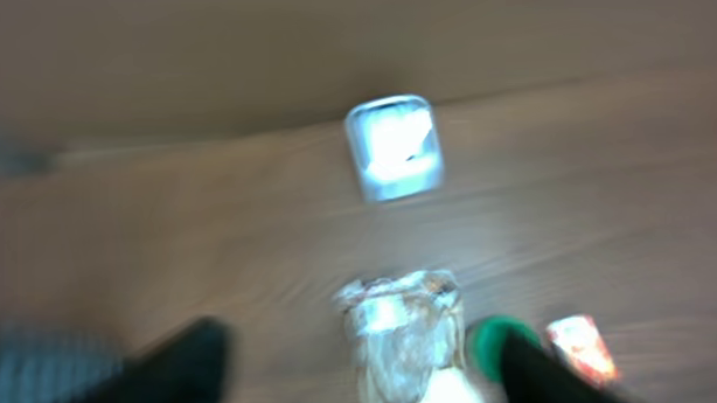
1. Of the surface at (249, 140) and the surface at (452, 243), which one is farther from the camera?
The surface at (249, 140).
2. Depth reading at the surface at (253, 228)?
~0.569 meters.
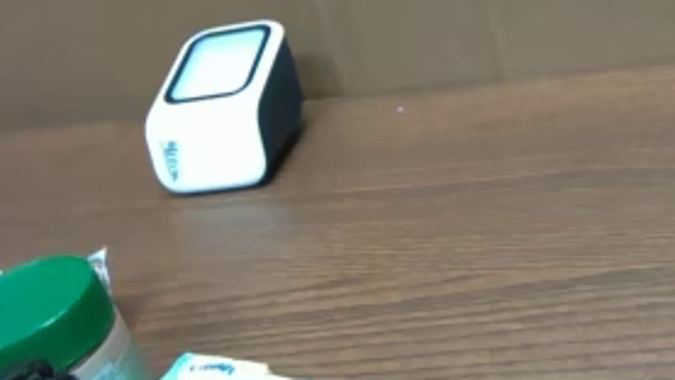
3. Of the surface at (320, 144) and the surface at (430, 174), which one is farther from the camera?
The surface at (320, 144).
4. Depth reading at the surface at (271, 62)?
~0.601 meters.
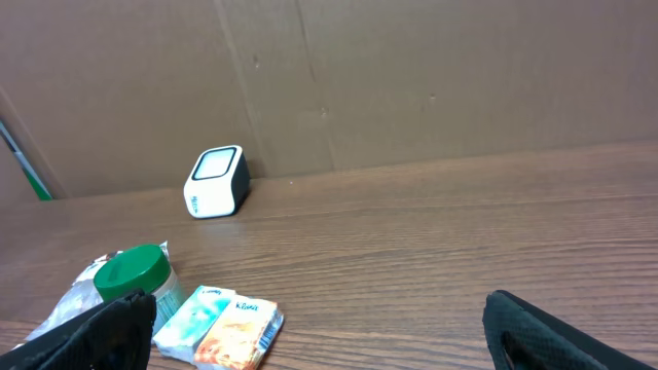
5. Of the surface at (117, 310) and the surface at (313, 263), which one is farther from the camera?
The surface at (313, 263).
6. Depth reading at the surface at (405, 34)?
~0.525 meters.
